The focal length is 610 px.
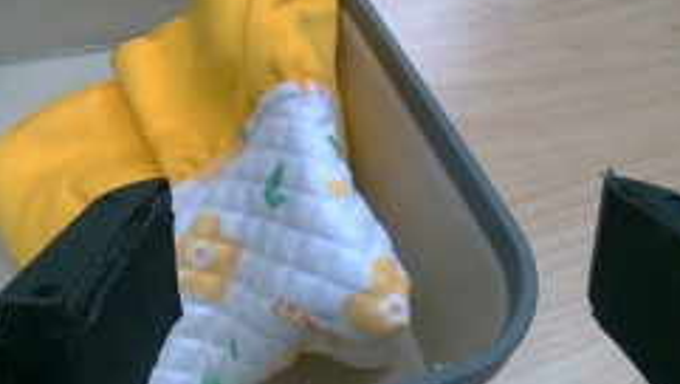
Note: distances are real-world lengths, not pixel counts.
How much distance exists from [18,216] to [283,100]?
0.12 meters

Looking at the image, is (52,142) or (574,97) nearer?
(52,142)

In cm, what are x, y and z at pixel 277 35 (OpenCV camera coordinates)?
(-2.2, -5.5, 21.2)

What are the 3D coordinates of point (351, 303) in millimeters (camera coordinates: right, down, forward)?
(3, 32, 179)

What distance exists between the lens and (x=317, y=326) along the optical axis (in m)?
0.18

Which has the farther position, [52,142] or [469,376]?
[52,142]

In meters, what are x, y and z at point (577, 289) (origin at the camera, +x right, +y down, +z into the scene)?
(0.108, 0.044, 0.283)

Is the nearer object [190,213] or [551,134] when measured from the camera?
[190,213]

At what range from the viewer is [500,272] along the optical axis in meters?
0.18

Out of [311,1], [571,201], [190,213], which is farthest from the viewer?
[571,201]

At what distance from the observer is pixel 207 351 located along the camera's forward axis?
0.21m

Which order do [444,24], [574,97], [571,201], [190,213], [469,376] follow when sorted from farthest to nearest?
[444,24] → [574,97] → [571,201] → [190,213] → [469,376]

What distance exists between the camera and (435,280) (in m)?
0.22

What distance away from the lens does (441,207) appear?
0.21 m

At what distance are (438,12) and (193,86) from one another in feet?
0.71

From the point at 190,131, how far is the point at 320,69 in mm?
63

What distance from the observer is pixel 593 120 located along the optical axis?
36.0 centimetres

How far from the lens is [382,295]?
0.18 metres

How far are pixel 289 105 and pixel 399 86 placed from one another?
1.90 inches

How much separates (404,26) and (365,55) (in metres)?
0.16

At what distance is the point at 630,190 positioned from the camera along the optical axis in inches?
3.61

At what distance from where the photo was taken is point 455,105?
1.156 feet

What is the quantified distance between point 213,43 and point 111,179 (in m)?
0.07
